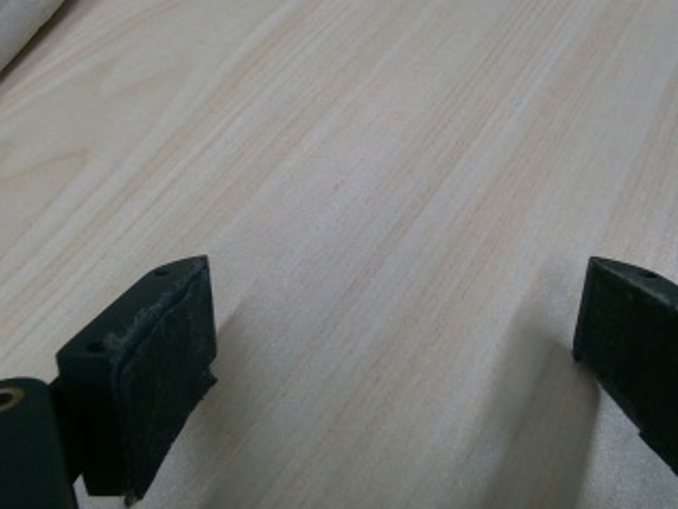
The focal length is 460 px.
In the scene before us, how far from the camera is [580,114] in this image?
0.456 ft

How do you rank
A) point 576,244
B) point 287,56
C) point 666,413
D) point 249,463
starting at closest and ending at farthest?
point 666,413, point 249,463, point 576,244, point 287,56

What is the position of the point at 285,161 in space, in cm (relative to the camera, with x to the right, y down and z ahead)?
(-1.5, -2.6, 13.2)

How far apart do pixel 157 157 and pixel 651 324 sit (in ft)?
0.41

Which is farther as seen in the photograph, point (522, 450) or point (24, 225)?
point (24, 225)

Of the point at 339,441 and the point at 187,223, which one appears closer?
the point at 339,441

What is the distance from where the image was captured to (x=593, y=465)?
0.309ft

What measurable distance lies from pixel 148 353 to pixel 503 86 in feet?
0.43

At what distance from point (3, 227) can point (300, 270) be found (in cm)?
7.9

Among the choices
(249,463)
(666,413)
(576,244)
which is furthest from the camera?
(576,244)

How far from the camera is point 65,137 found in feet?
0.45

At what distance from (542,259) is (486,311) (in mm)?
21

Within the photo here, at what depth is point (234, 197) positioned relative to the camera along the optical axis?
0.13 m

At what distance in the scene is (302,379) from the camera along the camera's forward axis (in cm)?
10.3

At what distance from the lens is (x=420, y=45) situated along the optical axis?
154mm

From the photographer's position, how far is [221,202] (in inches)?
4.94

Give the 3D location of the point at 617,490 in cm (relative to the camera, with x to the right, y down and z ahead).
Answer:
(5.7, 4.8, 9.2)

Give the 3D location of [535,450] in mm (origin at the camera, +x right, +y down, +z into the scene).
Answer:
(41, 41, 96)

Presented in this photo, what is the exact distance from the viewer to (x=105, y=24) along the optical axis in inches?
6.30

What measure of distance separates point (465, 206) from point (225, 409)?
0.08 metres

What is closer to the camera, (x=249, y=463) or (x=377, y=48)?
(x=249, y=463)

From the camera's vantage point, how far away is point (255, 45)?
0.15 meters

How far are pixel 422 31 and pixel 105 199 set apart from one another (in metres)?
0.12
